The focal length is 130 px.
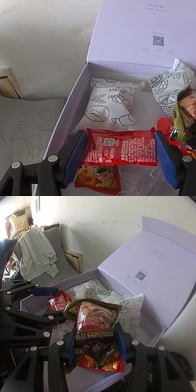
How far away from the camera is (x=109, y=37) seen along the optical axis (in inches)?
8.05

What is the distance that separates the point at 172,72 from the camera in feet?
0.492

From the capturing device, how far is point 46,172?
6.5 cm

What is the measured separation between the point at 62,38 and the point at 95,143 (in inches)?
17.10

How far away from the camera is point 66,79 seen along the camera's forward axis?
0.588 metres

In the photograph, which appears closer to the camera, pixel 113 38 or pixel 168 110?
pixel 168 110

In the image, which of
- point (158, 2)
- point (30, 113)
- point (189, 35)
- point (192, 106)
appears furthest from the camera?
point (30, 113)

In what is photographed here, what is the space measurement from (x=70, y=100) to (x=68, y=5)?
1.191ft

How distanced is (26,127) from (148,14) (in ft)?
1.992

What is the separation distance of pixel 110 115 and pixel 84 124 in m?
0.031

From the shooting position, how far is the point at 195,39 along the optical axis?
6.73 inches

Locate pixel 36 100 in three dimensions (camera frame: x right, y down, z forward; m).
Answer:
(-0.327, 0.016, 0.655)

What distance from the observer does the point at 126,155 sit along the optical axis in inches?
4.08

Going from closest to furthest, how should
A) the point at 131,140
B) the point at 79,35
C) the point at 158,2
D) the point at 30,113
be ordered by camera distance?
the point at 131,140
the point at 158,2
the point at 79,35
the point at 30,113

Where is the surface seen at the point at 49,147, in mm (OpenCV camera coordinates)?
(-49, 48, 118)

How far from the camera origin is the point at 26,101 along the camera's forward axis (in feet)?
2.120

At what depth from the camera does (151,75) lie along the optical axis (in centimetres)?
19.6

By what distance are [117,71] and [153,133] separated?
0.125 meters

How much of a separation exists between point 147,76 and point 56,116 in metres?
0.475

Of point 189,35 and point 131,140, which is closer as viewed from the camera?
point 131,140

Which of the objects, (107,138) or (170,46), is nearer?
(107,138)

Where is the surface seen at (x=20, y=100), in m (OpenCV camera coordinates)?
(-0.425, 0.015, 0.642)

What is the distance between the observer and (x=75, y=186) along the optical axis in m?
0.132
